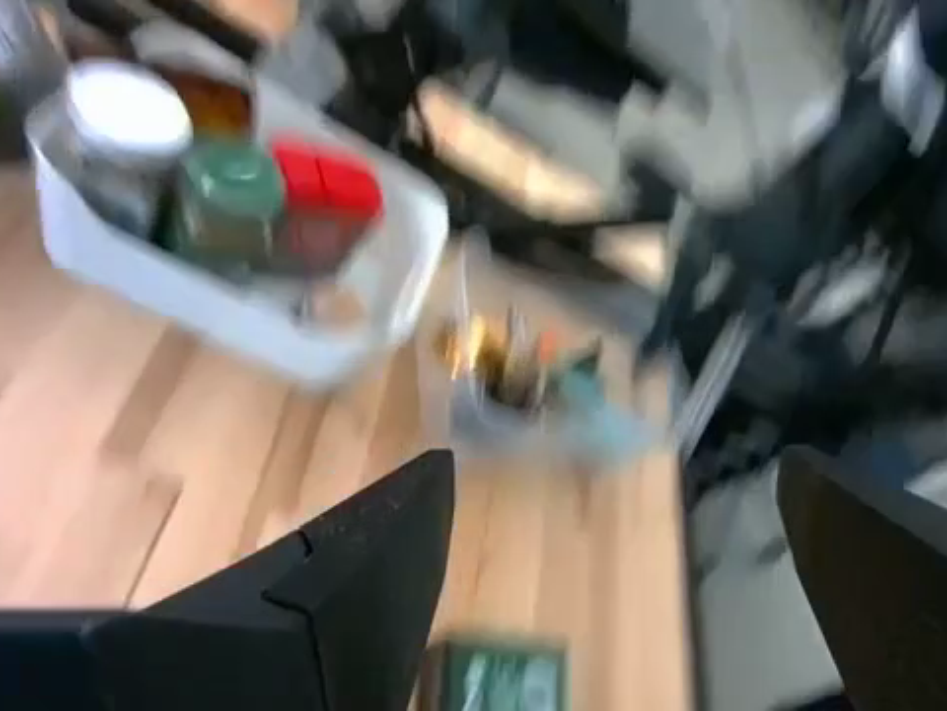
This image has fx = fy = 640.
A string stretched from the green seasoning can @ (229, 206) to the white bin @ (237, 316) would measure 7 centimeters.
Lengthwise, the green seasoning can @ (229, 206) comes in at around 7 centimeters.
